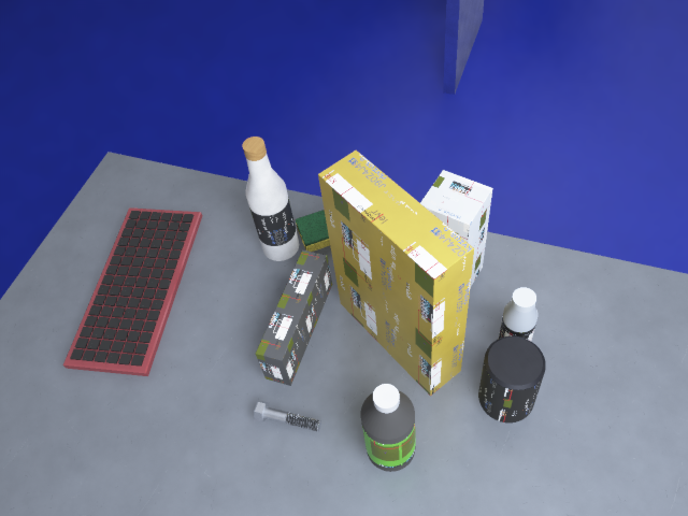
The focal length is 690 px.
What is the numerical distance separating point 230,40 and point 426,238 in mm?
2294

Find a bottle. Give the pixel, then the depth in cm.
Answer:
(388, 428), 79.0 cm

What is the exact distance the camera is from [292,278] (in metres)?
0.98

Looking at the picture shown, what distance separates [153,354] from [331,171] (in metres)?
0.41

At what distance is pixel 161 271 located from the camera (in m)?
1.09

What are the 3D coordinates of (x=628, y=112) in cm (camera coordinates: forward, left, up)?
(235.9, -97.6, 50.0)

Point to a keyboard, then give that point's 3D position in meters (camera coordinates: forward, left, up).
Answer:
[134, 292], at (1.068, 0.325, -0.054)

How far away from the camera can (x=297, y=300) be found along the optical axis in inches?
37.80

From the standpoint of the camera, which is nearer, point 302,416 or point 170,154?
point 302,416

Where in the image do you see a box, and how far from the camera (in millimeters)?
(398, 269), 775 millimeters

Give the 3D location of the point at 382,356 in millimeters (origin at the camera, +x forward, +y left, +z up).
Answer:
(985, -55, -141)

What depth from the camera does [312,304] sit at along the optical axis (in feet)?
3.23

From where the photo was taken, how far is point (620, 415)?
0.90 m

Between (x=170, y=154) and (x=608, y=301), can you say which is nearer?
(x=608, y=301)

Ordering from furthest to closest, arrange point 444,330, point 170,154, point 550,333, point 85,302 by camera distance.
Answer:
point 170,154 → point 85,302 → point 550,333 → point 444,330

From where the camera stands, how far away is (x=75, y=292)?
1099 millimetres

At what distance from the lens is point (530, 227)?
211.0 centimetres

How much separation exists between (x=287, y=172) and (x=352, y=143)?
251 mm

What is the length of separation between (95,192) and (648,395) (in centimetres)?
95.2

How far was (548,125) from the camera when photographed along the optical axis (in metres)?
2.36
